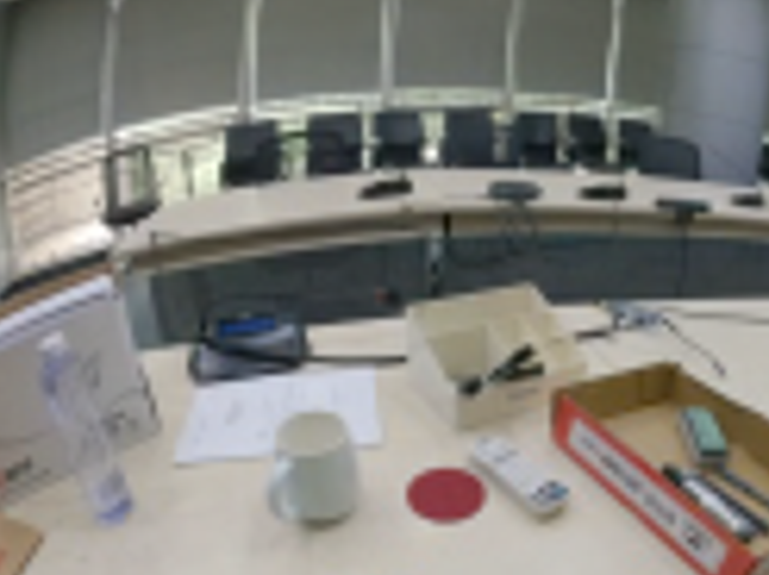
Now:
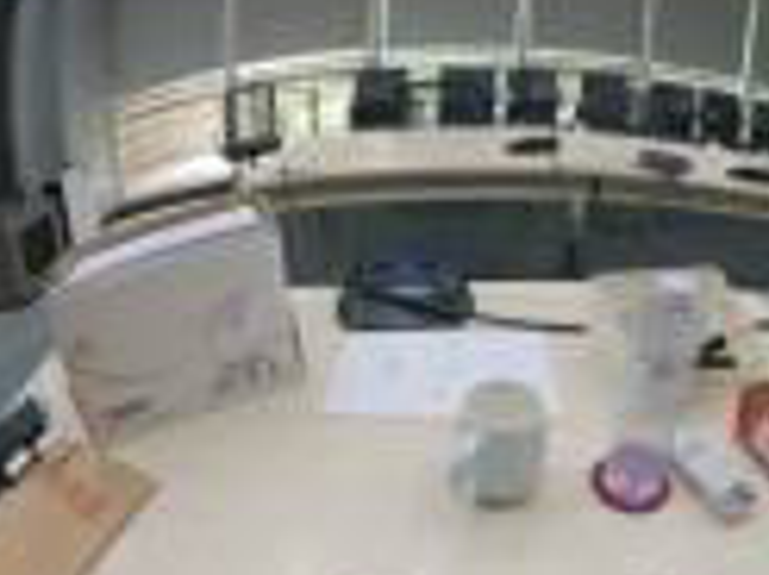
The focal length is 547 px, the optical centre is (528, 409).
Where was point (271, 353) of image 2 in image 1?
[128, 409]
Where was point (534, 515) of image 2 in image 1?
[354, 531]
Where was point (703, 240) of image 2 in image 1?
[556, 263]
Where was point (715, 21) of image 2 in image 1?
[577, 45]
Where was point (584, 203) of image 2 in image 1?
[438, 239]
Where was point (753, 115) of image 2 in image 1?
[618, 135]
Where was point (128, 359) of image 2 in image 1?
[11, 423]
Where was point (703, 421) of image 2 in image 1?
[521, 430]
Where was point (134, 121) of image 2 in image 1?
[26, 191]
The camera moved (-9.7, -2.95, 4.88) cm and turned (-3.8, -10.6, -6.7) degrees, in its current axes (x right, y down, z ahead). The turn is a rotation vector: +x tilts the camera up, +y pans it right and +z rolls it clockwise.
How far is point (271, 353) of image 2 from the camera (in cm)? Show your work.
Match in image 1: (128, 409)
Lens distortion: too large to triangulate
Estimated depth: about 63.7 cm
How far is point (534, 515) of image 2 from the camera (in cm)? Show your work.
Match in image 1: (354, 531)
Lens distortion: too large to triangulate
Estimated depth: about 53.8 cm
